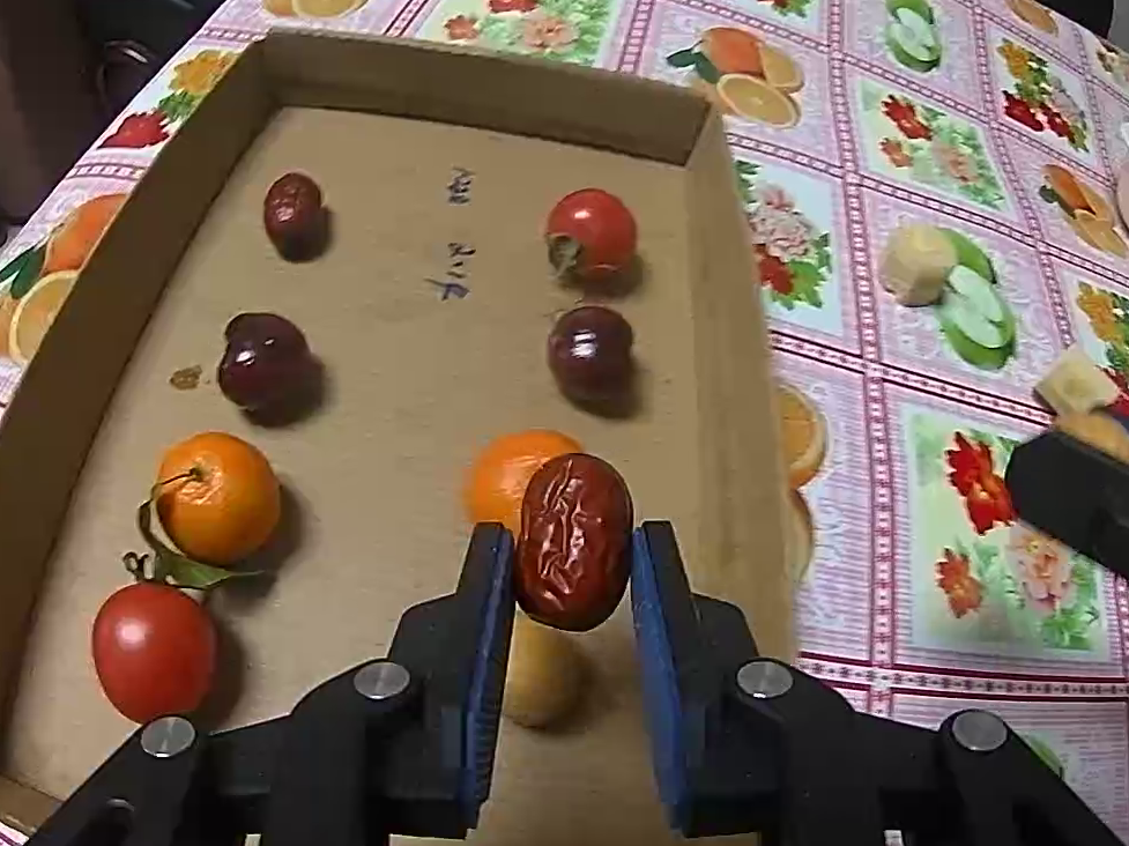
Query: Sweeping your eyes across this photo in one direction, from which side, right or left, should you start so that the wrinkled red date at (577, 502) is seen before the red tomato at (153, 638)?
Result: right
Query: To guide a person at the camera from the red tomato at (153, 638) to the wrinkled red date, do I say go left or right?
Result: right
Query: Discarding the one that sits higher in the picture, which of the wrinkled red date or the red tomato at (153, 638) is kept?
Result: the red tomato
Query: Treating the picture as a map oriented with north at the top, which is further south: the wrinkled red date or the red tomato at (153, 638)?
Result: the red tomato
